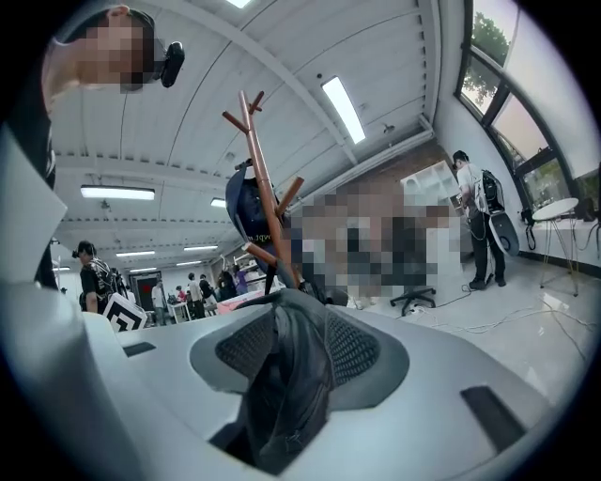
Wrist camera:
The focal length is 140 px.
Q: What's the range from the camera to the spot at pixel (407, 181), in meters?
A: 2.251 m
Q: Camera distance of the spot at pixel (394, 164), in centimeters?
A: 250.9 cm
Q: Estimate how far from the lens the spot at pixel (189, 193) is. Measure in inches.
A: 90.4 in
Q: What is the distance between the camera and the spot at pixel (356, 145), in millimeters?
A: 2404 mm
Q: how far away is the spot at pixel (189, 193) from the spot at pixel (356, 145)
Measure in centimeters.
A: 342.5 cm
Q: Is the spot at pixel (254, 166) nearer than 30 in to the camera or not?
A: yes
